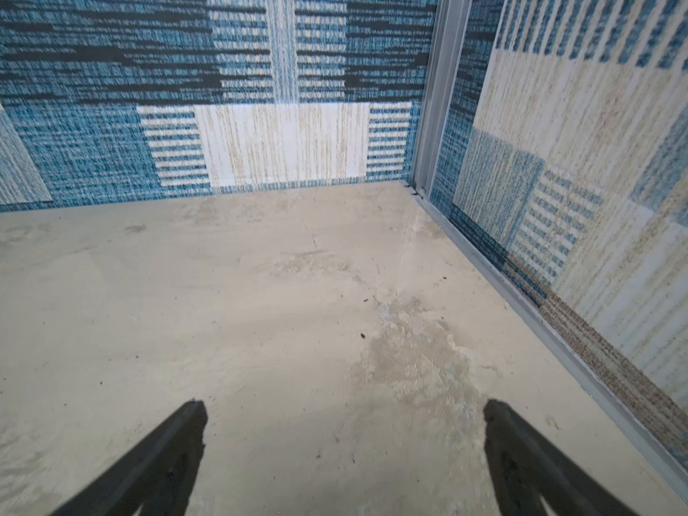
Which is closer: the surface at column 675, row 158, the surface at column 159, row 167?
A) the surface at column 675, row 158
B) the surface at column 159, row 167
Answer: A)
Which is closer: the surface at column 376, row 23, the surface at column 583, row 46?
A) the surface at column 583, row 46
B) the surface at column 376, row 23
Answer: A)
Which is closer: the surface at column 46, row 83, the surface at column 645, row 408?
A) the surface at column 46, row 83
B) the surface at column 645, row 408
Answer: B)
